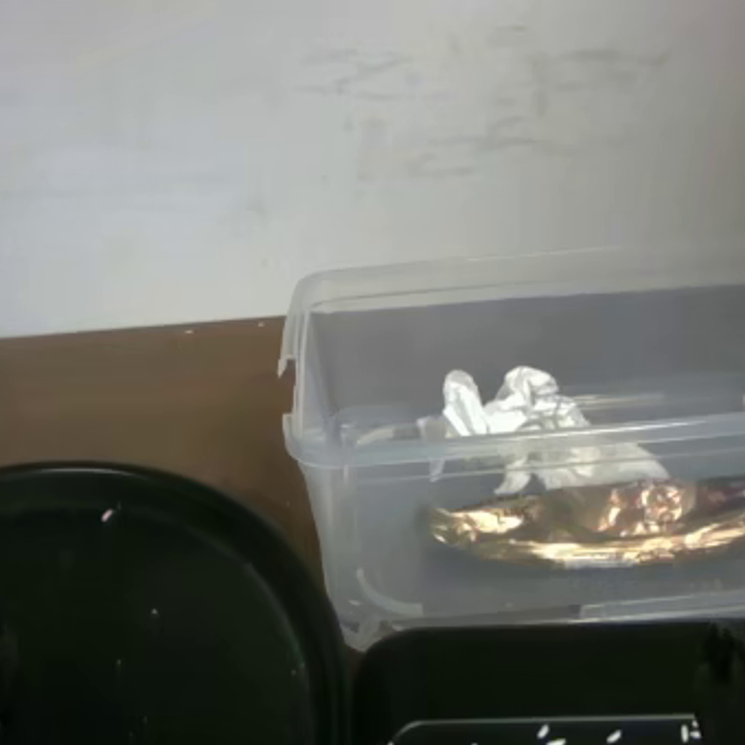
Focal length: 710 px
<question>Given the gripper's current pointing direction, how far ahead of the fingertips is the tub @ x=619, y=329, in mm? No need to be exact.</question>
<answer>330 millimetres.</answer>
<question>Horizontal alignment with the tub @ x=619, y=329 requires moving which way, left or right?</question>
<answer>Right.</answer>
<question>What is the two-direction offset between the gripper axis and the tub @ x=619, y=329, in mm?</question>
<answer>157 millimetres right, 71 millimetres down.</answer>
